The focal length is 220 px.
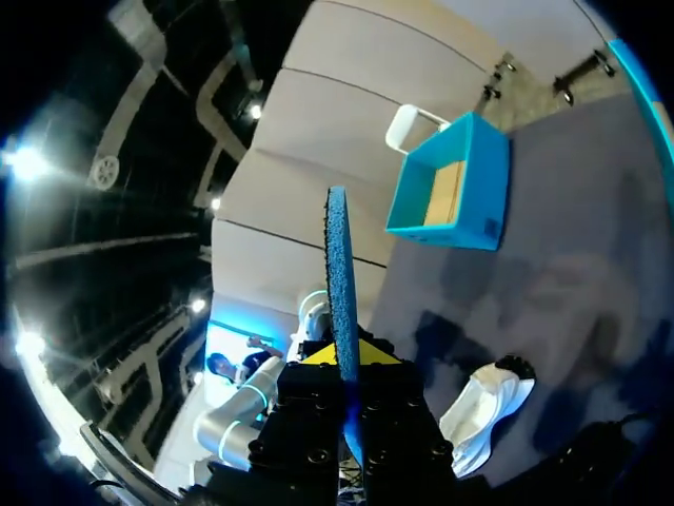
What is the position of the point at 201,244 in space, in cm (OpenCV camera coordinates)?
(-405.1, -41.2, 499.1)

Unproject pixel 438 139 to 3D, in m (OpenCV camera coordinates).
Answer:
(0.252, -0.347, 0.542)

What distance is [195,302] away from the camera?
5.103 metres

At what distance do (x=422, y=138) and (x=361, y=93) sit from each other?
2.222 feet

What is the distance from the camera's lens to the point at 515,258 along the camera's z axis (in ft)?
1.178

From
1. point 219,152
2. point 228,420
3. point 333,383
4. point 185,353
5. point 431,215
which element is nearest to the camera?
point 333,383

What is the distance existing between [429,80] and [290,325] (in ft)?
8.603

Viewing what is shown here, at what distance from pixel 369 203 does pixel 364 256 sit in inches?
18.52

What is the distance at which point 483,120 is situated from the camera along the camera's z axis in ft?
1.244

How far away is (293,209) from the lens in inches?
65.10

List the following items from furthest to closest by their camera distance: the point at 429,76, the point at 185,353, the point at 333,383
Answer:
1. the point at 185,353
2. the point at 429,76
3. the point at 333,383

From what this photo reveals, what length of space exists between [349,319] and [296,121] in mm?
1995

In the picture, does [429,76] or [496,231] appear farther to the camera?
[429,76]

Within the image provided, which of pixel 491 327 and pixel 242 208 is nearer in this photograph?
pixel 491 327

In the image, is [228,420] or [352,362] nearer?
[352,362]

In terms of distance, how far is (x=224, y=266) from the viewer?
5.555 feet

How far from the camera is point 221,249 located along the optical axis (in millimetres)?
1598

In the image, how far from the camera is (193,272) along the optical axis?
490.9 centimetres

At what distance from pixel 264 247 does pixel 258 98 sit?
498.7 cm

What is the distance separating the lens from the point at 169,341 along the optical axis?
4091 millimetres

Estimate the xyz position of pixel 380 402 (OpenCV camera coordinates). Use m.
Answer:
(0.011, 0.054, 0.071)

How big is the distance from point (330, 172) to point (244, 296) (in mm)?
1376

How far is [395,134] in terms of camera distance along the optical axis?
1.648 meters
